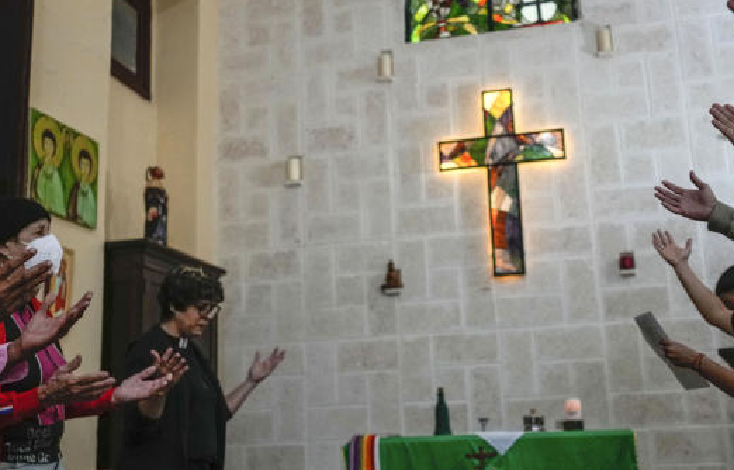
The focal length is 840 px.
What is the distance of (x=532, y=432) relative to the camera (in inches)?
161

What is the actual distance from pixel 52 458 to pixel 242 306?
3.58 meters

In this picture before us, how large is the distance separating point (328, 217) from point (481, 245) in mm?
1131

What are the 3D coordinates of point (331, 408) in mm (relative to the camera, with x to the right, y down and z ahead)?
(-238, 1181, 5763)

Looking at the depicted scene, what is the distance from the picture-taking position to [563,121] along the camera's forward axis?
5779mm

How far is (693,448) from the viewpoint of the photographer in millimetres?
5090

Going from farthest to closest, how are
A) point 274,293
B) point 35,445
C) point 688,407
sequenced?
point 274,293 → point 688,407 → point 35,445

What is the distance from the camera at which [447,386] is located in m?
5.59

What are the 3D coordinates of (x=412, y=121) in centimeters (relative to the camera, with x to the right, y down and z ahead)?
(33, -81, 607)

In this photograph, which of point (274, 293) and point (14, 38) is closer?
point (14, 38)

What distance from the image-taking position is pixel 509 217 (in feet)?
18.8

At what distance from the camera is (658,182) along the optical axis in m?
5.42

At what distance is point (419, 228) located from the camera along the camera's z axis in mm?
5887

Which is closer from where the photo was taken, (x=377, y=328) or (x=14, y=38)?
(x=14, y=38)

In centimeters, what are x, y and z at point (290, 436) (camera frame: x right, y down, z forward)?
(-51, 137, 579)

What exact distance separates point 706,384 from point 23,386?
3741 millimetres

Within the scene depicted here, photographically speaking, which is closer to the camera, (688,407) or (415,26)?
(688,407)

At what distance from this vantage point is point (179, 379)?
2.80 metres

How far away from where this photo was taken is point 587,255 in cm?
555

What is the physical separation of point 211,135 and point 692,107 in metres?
3.49

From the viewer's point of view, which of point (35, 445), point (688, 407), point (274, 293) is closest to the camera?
point (35, 445)

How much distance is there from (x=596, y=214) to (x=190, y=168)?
9.65 ft

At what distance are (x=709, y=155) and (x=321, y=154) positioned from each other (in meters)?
2.70
